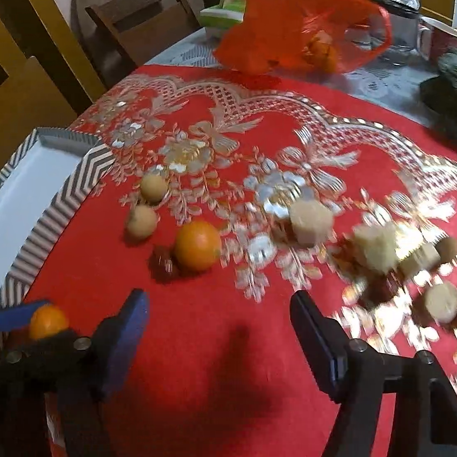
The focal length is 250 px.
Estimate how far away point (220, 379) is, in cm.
14.6
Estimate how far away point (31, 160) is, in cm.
34.6
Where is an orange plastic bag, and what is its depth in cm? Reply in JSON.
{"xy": [295, 25], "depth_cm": 18.5}
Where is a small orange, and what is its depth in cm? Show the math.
Position in the image: (198, 246)
Edges: (193, 271), (203, 220)
Apparent span = √((203 − 193)² + (271 − 220)²) = 52 px
Physical span ≈ 3.5 cm
Depth = focal length × physical span / apparent span = 250 × 3.5 / 52 = 16.8 cm
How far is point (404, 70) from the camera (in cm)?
27.0
